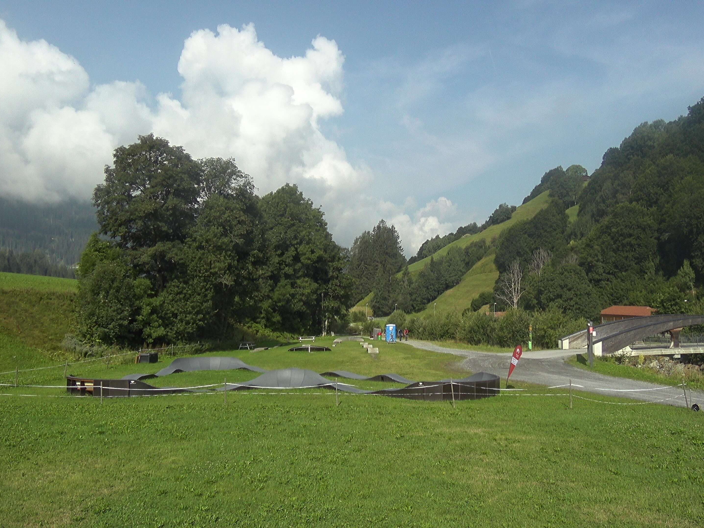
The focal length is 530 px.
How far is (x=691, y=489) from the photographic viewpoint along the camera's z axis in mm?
9047

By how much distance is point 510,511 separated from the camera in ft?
26.4

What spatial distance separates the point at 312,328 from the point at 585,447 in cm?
6229

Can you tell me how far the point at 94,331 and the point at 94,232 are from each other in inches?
420

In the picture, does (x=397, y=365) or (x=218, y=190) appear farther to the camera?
(x=218, y=190)

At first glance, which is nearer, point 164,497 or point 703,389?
point 164,497

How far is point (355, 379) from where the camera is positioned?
25.0m

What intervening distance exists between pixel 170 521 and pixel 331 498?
2.44 m

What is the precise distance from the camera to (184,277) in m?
44.0

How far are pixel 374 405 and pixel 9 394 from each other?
44.5ft

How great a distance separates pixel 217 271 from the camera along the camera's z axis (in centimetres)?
4493

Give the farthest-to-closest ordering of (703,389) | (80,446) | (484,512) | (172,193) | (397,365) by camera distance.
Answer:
1. (172,193)
2. (397,365)
3. (703,389)
4. (80,446)
5. (484,512)

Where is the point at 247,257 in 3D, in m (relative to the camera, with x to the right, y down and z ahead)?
(-9.85, -0.60, 50.80)

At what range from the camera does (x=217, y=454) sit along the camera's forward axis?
11.2 meters

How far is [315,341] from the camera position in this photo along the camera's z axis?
57135 millimetres

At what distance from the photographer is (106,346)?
121 feet

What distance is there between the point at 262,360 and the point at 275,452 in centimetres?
2542

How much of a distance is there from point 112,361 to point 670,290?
75925 mm

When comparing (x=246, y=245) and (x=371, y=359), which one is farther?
(x=246, y=245)

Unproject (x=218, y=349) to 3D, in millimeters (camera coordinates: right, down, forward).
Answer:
(-11358, 7333, 45742)

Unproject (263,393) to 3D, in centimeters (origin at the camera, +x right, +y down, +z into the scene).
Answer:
(-332, 490, 2022)

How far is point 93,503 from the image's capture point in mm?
8399

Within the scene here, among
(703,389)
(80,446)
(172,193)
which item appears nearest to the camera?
(80,446)
